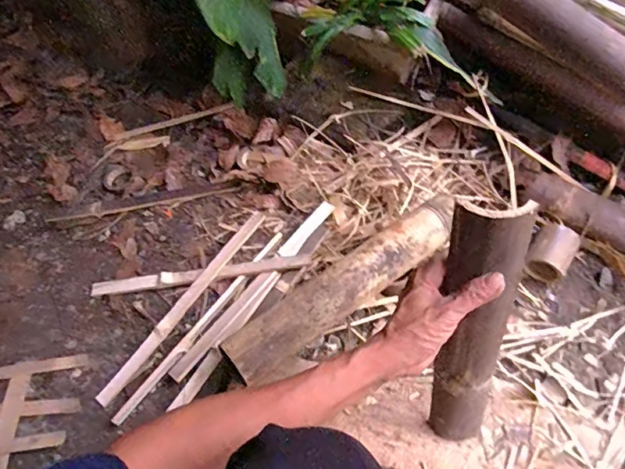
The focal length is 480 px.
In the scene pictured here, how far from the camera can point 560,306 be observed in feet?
2.650

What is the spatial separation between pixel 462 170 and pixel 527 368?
41.0cm

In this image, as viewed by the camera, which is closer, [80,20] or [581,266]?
[581,266]

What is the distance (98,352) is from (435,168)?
27.63 inches

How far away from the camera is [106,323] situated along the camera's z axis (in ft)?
2.736

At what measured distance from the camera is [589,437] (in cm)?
64.2

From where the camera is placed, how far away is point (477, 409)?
0.608 meters

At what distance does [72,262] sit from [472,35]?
92.1 cm

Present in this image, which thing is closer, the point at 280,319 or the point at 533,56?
the point at 280,319

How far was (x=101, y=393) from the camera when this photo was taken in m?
0.753

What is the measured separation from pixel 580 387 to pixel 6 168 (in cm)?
128.3

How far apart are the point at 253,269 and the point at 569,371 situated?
52.9 centimetres

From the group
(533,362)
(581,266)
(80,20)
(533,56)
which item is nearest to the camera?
(533,362)

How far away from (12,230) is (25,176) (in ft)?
0.501

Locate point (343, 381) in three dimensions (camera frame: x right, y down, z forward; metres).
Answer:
(0.027, 0.131, 0.426)

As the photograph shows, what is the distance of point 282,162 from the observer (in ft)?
3.260

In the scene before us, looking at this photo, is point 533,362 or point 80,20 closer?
point 533,362

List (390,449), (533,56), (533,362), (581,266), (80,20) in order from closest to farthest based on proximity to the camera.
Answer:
(390,449) → (533,362) → (581,266) → (533,56) → (80,20)

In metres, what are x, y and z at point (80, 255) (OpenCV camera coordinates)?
(-0.456, 0.042, 0.929)

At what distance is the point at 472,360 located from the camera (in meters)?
0.533

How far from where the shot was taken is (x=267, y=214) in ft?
3.088

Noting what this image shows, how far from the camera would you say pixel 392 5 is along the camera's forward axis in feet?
2.979

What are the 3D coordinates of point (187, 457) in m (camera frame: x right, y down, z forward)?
(-0.099, 0.178, 0.380)
